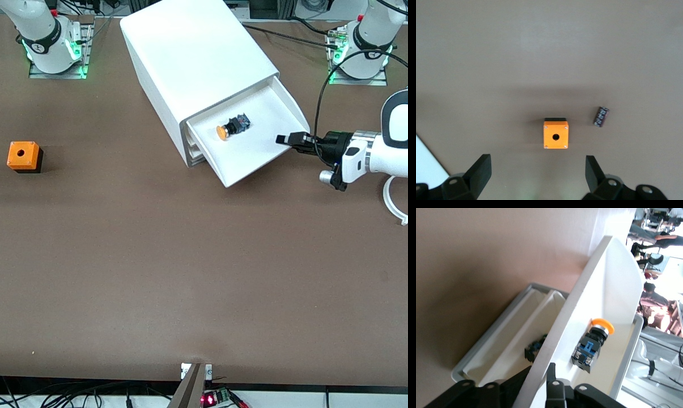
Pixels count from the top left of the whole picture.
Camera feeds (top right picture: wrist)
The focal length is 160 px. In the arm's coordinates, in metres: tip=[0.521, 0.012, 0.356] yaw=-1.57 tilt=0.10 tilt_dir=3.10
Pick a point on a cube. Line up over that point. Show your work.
Cube: pixel (556, 134)
Spot straight below the gripper: (546, 95)
Error right in the image ≈ 0.029 m
Error up in the image ≈ -0.120 m
Image right, in the arm's axes = (cos(yaw), sin(yaw)) = (cos(-1.57), sin(-1.57)) = (0.001, -1.000)
Image up, in the arm's axes = (-sin(yaw), cos(yaw)) = (1.000, 0.001)
Move = error right × image right + error up × image up = 0.029 × (0.001, -1.000) + (-0.120) × (1.000, 0.001) = (-0.120, -0.029) m
Goal = tip + move = (0.521, 0.012) + (-0.120, -0.029) = (0.401, -0.017) m
Distance to move = √((-0.120)² + (-0.029)²) = 0.123 m
Lined up before the move (within 0.02 m)? 0.123 ≥ 0.02, so no
